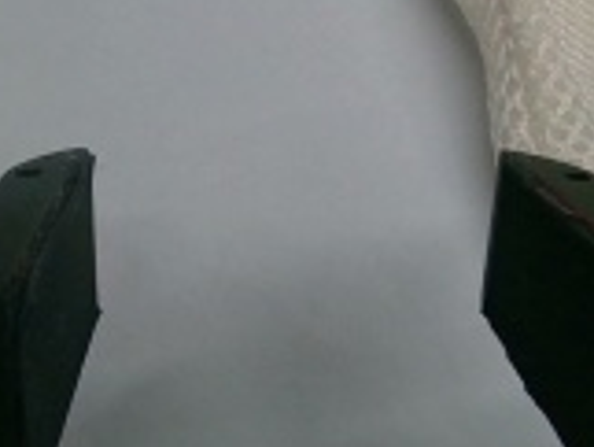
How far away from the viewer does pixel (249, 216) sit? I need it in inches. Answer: 5.5 in
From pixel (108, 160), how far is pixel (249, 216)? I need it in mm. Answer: 27 mm
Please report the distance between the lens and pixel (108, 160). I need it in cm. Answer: 14.2 cm
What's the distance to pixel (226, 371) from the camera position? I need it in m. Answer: 0.123 m
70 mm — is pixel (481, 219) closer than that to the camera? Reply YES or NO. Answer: NO
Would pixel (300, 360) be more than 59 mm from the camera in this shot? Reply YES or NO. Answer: YES
